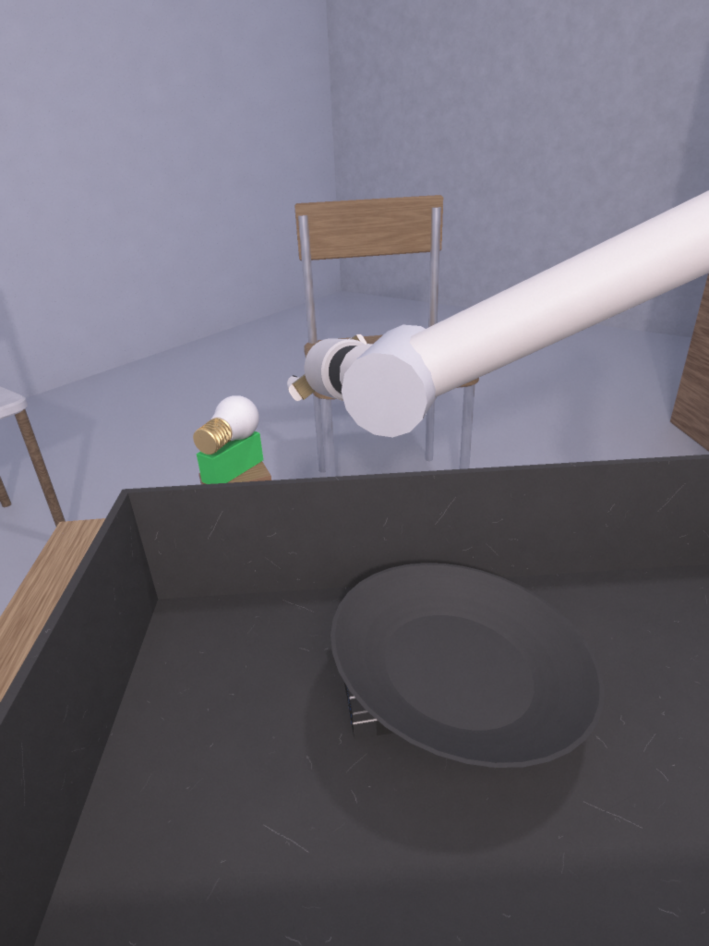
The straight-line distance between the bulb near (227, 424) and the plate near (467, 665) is 11 in.
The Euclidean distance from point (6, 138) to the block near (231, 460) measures 104 in.
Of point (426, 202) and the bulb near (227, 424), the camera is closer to the bulb near (227, 424).
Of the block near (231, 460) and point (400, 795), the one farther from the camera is the block near (231, 460).
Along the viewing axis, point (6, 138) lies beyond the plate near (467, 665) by 77 in.
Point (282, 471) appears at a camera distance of 79 in.
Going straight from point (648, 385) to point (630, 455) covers 28 in.
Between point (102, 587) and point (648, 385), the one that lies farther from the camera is point (648, 385).
